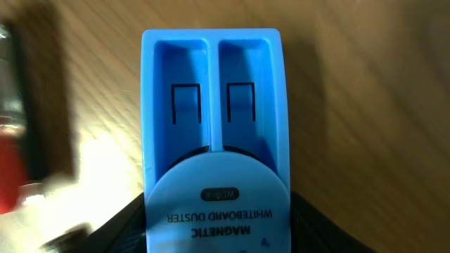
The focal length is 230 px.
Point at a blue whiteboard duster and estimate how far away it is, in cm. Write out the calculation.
Location: (214, 100)
Opposite edges: (142, 142), (288, 139)
Size in the image = sqrt((288 - 142)^2 + (142 - 139)^2) = 146 px
True size ≈ 5.2 cm
Depth = focal length * true size / size in the image = 230 * 5.2 / 146 = 8.2 cm
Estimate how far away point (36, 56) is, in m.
0.125
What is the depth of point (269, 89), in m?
0.087
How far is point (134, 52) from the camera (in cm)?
12.2
